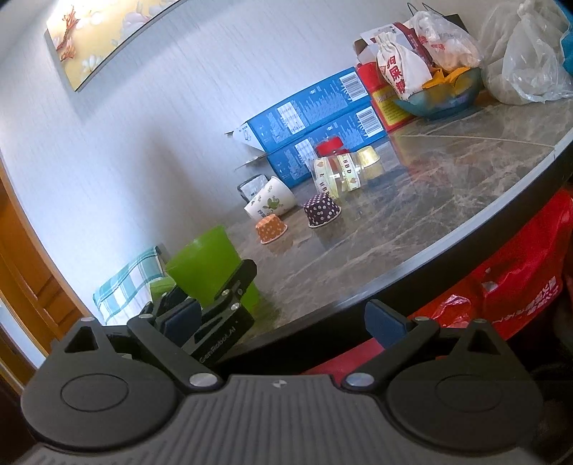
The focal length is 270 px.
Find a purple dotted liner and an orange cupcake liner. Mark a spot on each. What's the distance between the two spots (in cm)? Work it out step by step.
Purple dotted liner: pixel (321, 211), depth ≈ 32.6 cm
Orange cupcake liner: pixel (271, 229), depth ≈ 38.5 cm
Difference across the image ≈ 6.7 cm
Depth difference = 38.5 − 32.6 = 5.9 cm
Straight-line distance = √(difference across the image² + depth difference²) = √(6.7² + 5.9²) = 8.9 cm
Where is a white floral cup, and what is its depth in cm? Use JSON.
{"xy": [269, 204], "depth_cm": 44.1}
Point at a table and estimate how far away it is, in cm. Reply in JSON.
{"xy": [448, 186], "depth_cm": 23.0}
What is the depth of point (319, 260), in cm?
26.0
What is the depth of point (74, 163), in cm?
81.8
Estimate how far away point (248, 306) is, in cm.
24.6
